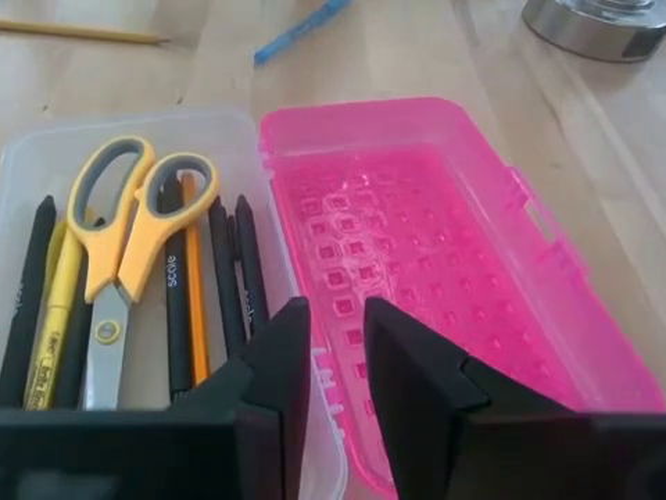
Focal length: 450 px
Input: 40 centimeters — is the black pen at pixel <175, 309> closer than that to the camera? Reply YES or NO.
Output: YES
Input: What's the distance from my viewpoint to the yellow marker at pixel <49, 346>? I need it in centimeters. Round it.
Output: 18 centimeters
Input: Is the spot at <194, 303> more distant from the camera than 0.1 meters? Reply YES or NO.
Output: YES
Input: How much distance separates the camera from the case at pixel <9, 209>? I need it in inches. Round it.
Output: 9 inches
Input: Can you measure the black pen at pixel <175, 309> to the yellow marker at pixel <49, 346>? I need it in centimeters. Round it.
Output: 6 centimeters
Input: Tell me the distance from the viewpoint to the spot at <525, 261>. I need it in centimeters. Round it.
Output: 25 centimeters
